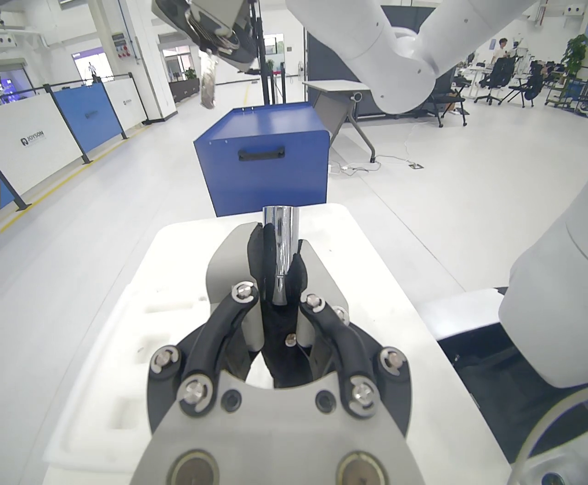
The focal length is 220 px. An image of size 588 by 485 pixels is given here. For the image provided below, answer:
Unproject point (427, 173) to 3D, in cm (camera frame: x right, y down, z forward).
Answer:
(152.4, -75.7, 222.9)

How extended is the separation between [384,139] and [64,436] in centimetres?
380.7

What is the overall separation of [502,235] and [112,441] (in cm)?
218.6

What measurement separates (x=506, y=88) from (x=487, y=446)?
25.161ft

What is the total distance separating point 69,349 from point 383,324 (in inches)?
58.03

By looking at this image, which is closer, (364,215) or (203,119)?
(364,215)

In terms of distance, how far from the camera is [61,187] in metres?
2.750

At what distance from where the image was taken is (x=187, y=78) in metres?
6.109

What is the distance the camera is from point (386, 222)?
1.681m

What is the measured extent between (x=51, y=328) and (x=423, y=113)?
218.64 inches

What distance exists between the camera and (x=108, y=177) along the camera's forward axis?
2.851 metres

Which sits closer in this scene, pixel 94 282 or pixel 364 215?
pixel 94 282

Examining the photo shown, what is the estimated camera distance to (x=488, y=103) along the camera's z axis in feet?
14.771

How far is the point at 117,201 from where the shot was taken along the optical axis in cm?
225.3

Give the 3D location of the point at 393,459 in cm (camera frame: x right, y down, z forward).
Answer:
(2.6, 4.9, 4.7)

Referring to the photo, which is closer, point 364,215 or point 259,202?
point 259,202

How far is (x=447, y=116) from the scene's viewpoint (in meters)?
3.910

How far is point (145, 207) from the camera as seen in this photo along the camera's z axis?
6.880ft

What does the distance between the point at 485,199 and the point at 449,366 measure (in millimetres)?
2227

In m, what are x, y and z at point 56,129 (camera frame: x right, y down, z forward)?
(-3.248, -1.698, 2.902)

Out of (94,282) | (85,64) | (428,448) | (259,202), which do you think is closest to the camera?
(428,448)

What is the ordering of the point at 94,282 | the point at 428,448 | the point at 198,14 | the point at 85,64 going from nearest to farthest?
the point at 198,14 → the point at 428,448 → the point at 94,282 → the point at 85,64

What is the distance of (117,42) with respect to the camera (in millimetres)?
4099
